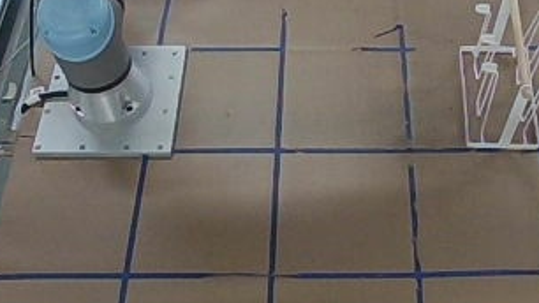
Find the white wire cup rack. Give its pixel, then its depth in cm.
(506, 81), 123.4 cm
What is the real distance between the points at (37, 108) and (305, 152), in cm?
51.4
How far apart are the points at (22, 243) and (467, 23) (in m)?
0.94
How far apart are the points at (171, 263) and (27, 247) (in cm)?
24.6
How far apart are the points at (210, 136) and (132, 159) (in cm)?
14.5
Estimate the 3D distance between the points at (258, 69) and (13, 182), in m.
0.49
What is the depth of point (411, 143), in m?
1.19
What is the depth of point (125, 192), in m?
1.14
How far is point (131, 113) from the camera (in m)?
1.19
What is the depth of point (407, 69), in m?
1.27
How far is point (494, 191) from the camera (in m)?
1.14
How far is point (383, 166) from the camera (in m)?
1.16
